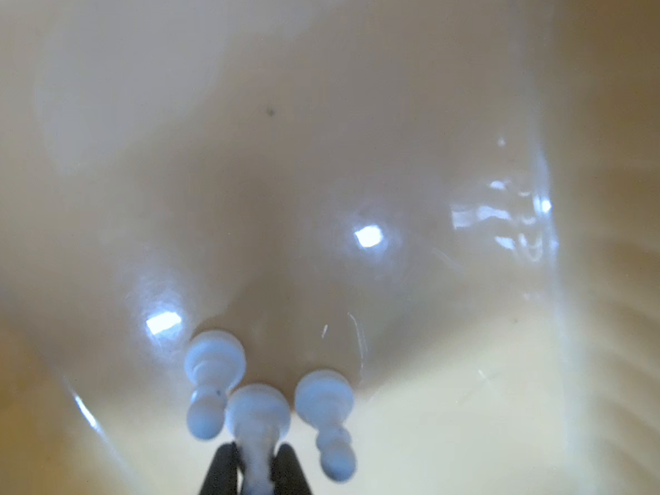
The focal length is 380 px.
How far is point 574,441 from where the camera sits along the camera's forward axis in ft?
0.414

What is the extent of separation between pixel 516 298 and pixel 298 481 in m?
0.068

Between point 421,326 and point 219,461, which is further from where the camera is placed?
point 421,326

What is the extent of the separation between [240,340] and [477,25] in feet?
0.273

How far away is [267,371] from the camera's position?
0.100 m

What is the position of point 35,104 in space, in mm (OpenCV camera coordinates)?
(-61, -28, 67)

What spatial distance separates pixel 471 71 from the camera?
0.274 feet

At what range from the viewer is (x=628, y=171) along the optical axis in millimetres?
84

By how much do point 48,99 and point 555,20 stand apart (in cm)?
10.0

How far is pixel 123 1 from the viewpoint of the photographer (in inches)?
2.58

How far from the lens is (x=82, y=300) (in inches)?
3.27

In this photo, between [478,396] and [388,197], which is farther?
[478,396]

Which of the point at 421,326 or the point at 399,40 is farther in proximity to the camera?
the point at 421,326

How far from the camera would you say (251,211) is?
0.277ft

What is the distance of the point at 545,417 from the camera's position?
0.122 meters

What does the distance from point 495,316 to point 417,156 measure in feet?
0.152

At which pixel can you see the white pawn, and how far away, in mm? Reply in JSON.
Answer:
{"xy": [257, 407], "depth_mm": 97}

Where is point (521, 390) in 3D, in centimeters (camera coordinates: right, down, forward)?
(5.2, 3.8, 11.7)
